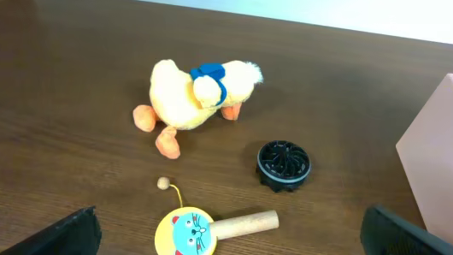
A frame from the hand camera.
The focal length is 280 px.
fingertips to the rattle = 14 cm
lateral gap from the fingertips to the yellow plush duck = left 4 cm
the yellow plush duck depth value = 28 cm
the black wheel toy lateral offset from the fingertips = right 5 cm
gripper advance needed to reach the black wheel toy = 15 cm
